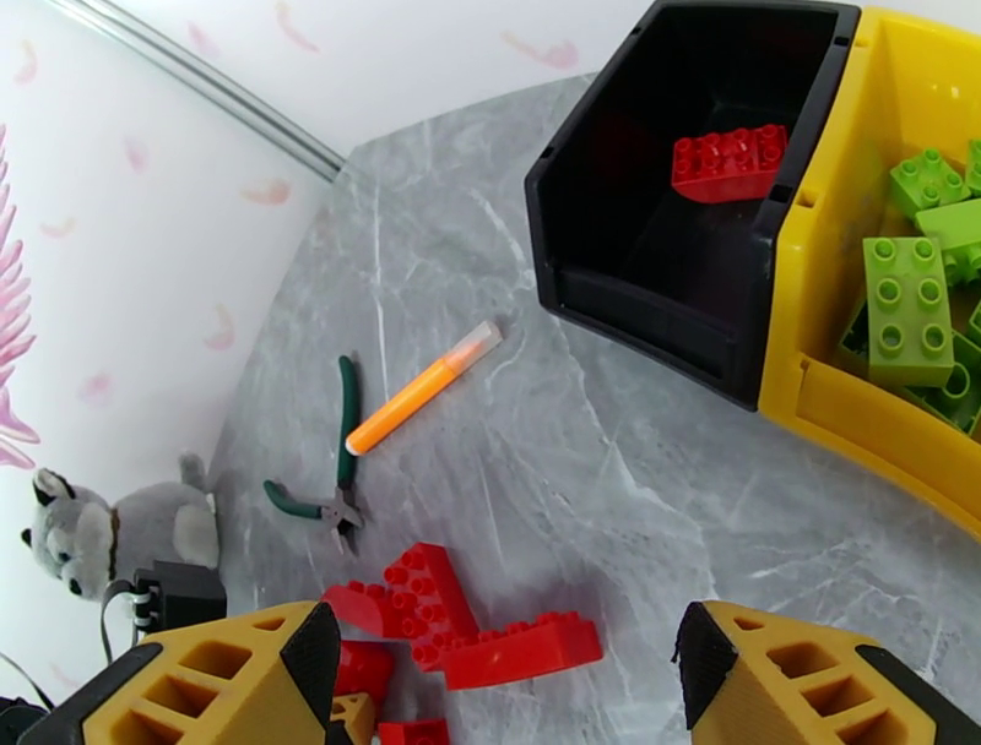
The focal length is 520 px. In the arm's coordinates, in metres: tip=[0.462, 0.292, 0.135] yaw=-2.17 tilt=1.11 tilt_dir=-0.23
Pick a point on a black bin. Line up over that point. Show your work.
Black bin: pixel (638, 306)
Spot straight below the gripper: (697, 622)
Offset right in the picture ≈ 0.007 m (as if seen from straight overhead; perspective puts the point's pixel left of the landing spot)
Offset up in the picture ≈ 0.121 m
Picture right, in the arm's axes = (cos(yaw), sin(yaw)) = (cos(-2.17), sin(-2.17)) = (-0.564, -0.826)
Picture up, in the arm's axes = (-sin(yaw), cos(yaw)) = (0.826, -0.564)
Move = offset right × picture right + offset up × picture up = 0.007 × (-0.564, -0.826) + 0.121 × (0.826, -0.564) = (0.096, -0.074) m
Target = tip + move = (0.462, 0.292) + (0.096, -0.074) = (0.558, 0.218) m
Length of the move = √(0.096² + (-0.074)²) = 0.121 m
Lined up to begin with (within 0.02 m)? 0.121 ≥ 0.02, so no
